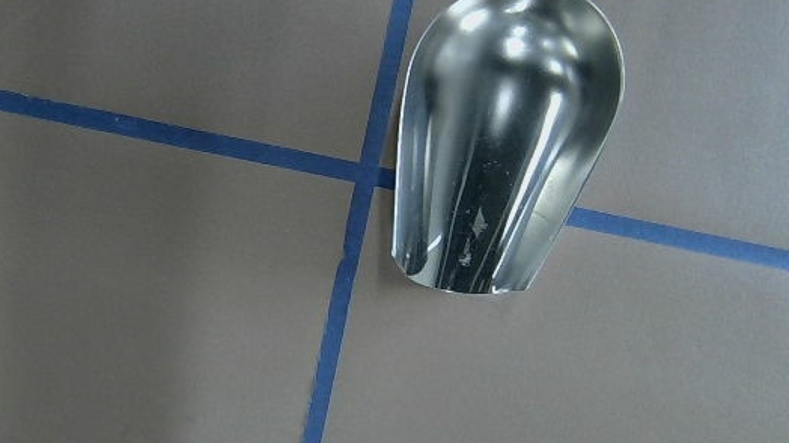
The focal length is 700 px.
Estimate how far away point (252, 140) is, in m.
0.344
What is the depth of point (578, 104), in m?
0.311
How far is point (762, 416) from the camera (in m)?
0.365
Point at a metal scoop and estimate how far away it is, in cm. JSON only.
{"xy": [512, 89], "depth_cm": 31.3}
